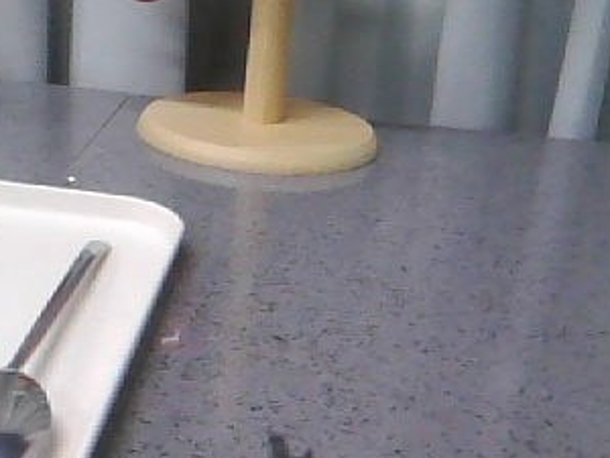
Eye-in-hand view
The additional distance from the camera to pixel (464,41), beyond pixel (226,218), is 8.1 in.
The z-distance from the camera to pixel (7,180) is 19.8 in.
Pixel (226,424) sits 12.3 in from the camera.
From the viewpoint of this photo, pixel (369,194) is 21.6 in away.
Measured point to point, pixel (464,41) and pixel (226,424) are 17.5 in apart.
